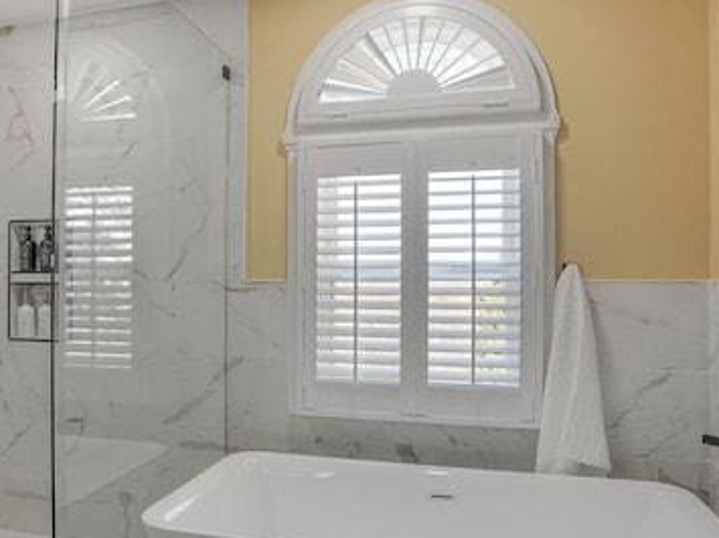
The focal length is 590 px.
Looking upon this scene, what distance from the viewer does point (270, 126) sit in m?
2.46

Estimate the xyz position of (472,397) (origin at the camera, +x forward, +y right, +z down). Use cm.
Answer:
(226, 42, 49)

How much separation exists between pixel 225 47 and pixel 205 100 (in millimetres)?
362

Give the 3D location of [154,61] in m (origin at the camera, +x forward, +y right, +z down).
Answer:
(1.96, -0.70, -0.70)

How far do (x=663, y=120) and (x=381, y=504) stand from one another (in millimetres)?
1686

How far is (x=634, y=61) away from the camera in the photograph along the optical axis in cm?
222

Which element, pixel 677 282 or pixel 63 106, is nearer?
pixel 63 106

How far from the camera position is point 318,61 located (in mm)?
2407

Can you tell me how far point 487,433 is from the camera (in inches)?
89.2

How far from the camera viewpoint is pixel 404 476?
2043 mm

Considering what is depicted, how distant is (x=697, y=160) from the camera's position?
7.14ft

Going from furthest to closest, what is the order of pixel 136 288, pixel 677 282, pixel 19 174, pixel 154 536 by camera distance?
pixel 19 174
pixel 677 282
pixel 136 288
pixel 154 536

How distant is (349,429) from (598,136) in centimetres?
146

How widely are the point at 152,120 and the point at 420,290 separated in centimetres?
114

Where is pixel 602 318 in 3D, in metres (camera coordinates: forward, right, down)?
(2.20, 0.87, 0.18)

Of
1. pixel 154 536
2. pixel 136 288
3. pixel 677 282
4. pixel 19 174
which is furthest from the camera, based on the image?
pixel 19 174

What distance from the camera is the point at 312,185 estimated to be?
7.82 ft

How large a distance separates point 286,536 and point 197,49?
6.08 feet

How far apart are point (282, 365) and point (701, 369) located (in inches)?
60.6

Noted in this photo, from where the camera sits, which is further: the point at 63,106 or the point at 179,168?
the point at 179,168

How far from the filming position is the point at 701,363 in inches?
84.6

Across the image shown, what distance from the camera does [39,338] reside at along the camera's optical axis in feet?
8.06

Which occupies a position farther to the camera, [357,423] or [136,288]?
[357,423]
